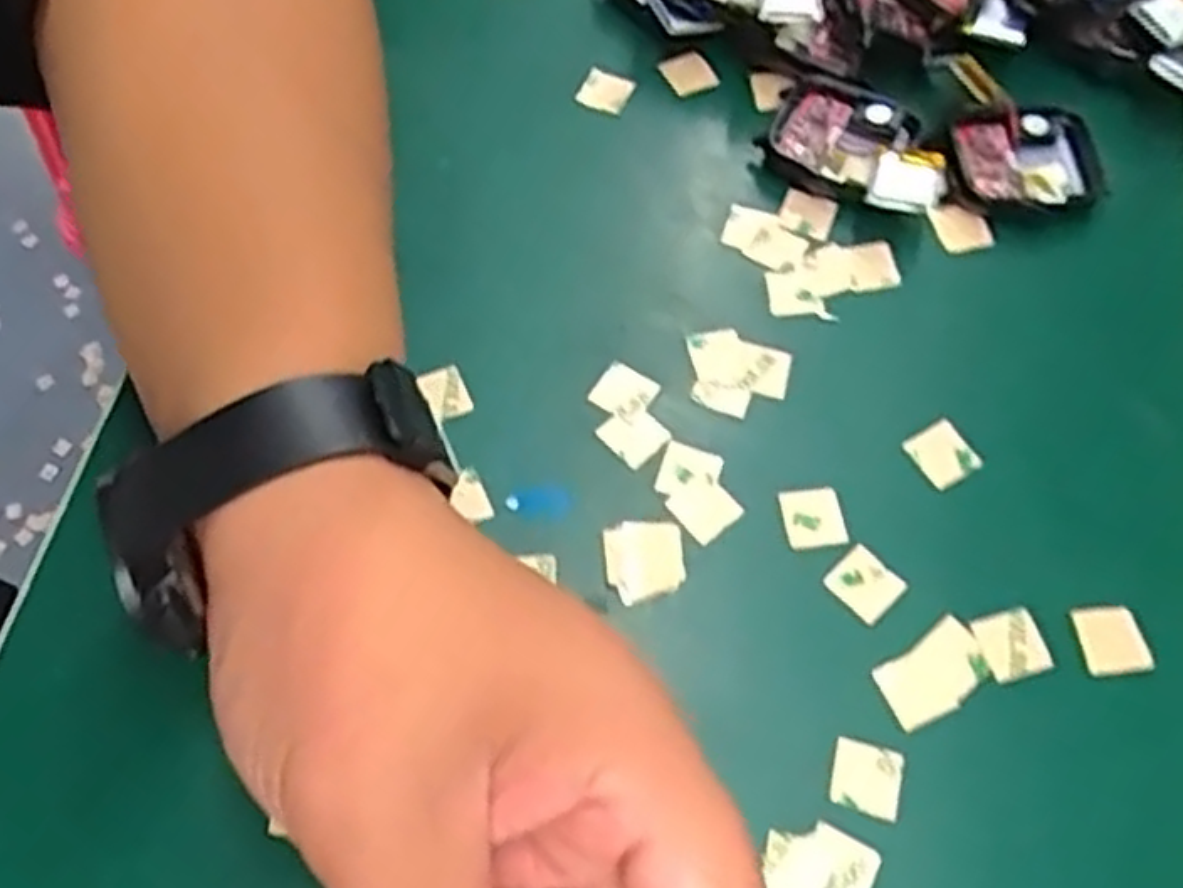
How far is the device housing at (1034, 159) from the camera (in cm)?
32.8
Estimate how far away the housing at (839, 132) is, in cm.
33.3
